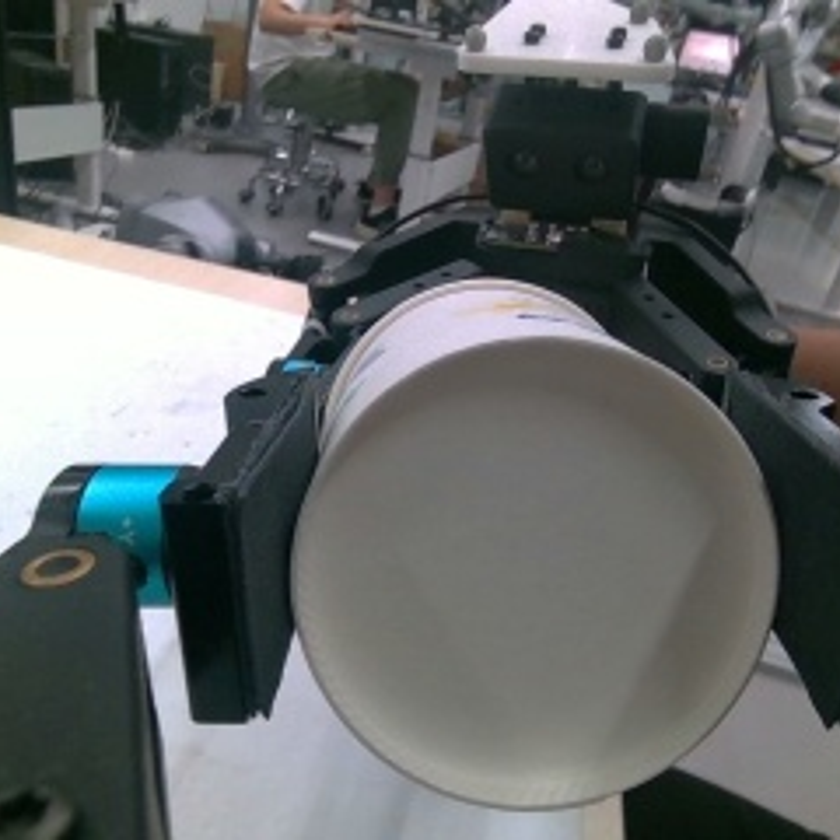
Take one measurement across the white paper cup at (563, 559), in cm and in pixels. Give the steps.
True size ≈ 5.3 cm
Endpoints: (308, 495), (770, 611)
Size in the image = √((770 − 308)² + (611 − 495)²) = 476 px
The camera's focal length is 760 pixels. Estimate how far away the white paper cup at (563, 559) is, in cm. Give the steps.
Depth = focal length × true size ÷ size in the image = 760 × 5.3 ÷ 476 = 8.5 cm
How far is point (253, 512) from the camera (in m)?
0.079
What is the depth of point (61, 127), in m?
2.249
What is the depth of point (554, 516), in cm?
8.1
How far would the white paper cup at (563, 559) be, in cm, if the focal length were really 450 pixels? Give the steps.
Depth = focal length × true size ÷ size in the image = 450 × 5.3 ÷ 476 = 5.0 cm
